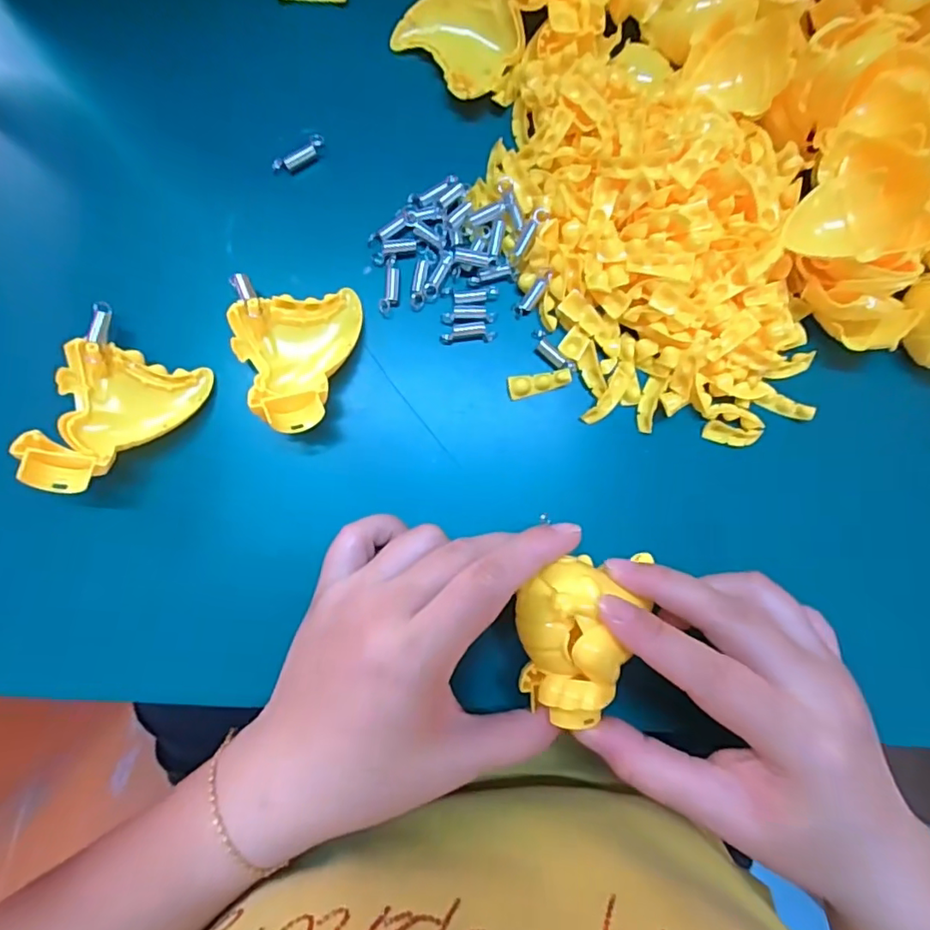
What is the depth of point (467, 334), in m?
0.27
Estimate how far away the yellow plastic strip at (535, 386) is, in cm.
26.8
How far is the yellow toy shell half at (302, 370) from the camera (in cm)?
24.1
